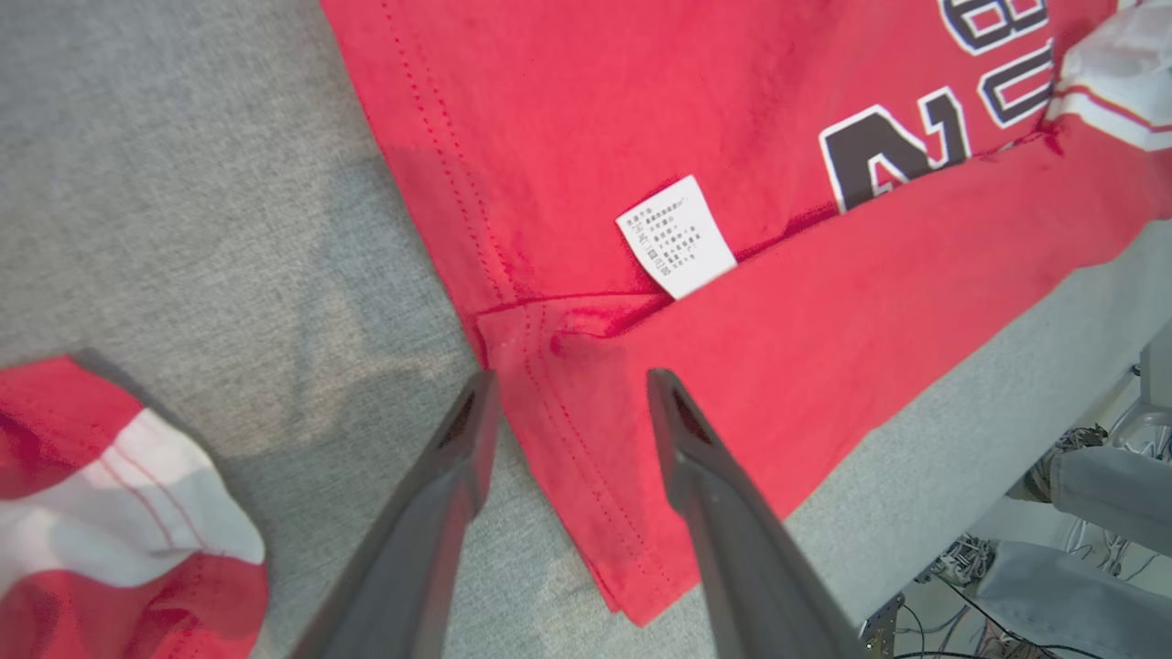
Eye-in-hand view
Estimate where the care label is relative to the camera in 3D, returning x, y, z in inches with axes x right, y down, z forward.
(1.0, -1.4, 5.2)
